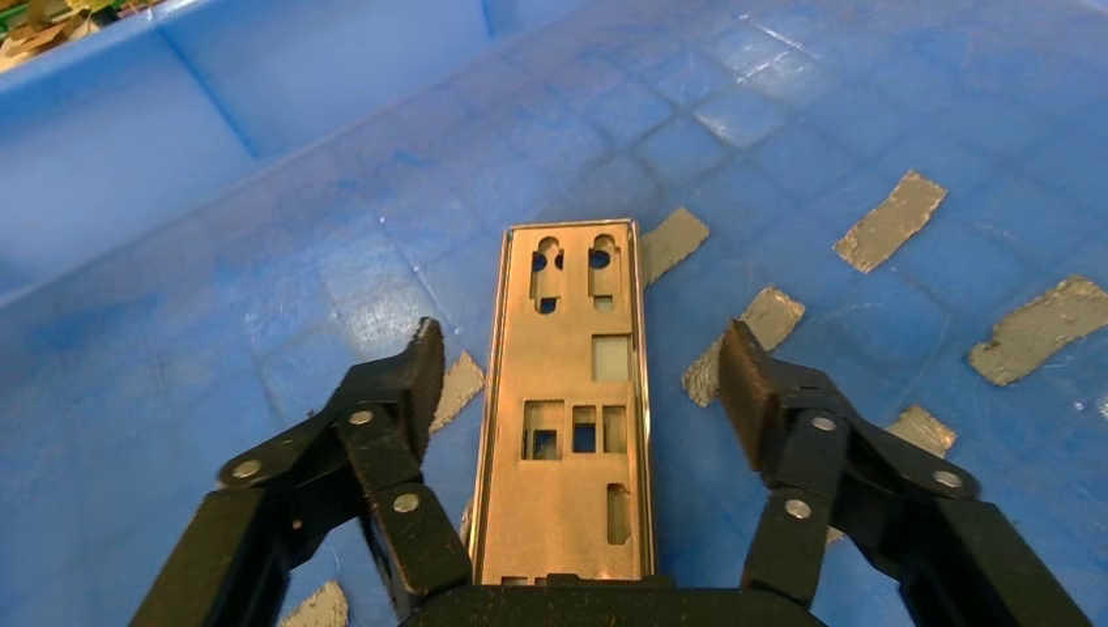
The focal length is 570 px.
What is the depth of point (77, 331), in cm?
25.8
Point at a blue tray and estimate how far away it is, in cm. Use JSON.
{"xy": [197, 197], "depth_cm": 28.6}
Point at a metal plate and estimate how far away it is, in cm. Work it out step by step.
Position in the image: (571, 404)
Edges: (486, 405), (647, 399)
Apparent span = √((647 - 486)² + (405 - 399)²) = 161 px
Actual span ≈ 5.3 cm
Depth = focal length × actual span / apparent span = 570 × 5.3 / 161 = 18.8 cm
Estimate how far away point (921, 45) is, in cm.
26.1
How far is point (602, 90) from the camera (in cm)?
28.4
